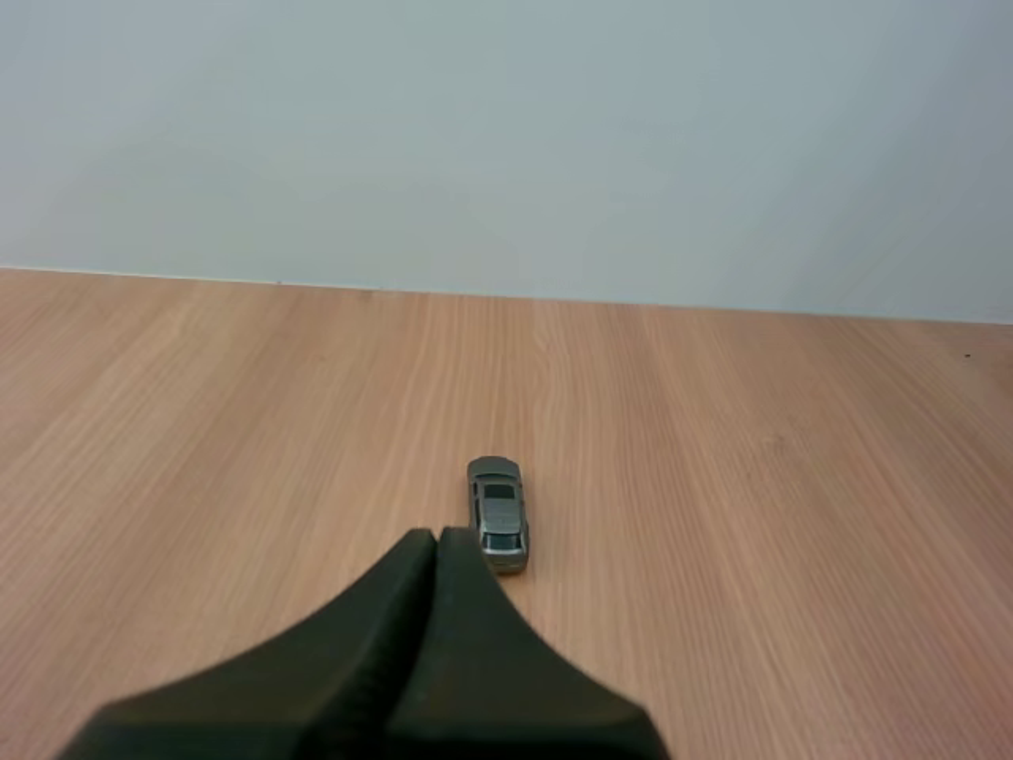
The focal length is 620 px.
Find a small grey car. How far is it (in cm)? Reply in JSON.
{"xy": [497, 515], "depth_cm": 26.9}
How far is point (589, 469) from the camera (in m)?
0.328
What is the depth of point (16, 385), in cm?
36.0
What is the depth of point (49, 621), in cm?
23.8
